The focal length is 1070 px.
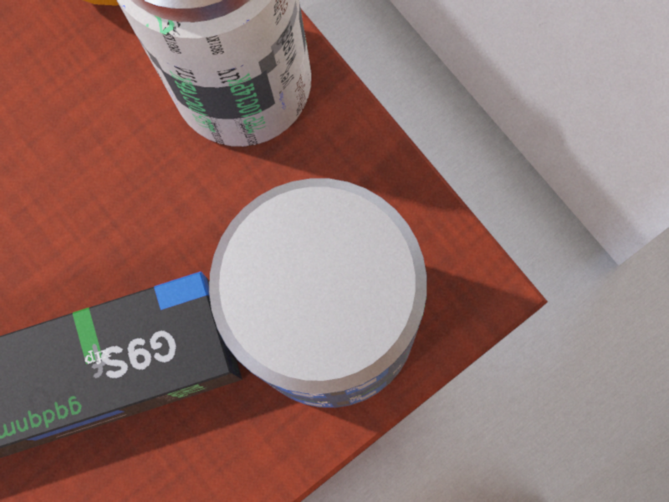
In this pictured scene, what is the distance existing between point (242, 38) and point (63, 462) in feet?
0.679

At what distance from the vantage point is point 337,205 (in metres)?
0.363

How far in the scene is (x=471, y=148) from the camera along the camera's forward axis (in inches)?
45.31

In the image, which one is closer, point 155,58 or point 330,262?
point 330,262

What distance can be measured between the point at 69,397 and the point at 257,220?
123 millimetres

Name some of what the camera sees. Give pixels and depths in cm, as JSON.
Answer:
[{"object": "can", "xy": [319, 291], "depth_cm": 35.8}]

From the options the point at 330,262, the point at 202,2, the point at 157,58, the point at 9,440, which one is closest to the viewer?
the point at 202,2

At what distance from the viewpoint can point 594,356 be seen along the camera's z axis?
1104 mm

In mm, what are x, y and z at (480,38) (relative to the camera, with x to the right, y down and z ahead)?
(139, -203, 1019)

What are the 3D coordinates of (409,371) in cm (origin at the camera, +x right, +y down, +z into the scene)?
(3.2, 5.2, 46.1)

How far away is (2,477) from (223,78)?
0.662 ft

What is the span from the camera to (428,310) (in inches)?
18.33

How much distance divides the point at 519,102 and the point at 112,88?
0.628 meters

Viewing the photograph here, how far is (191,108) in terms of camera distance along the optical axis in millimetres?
437

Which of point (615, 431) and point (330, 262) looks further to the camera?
point (615, 431)

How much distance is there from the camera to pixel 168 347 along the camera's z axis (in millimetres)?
429

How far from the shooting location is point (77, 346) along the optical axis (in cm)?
43.0

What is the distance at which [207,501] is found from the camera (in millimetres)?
453
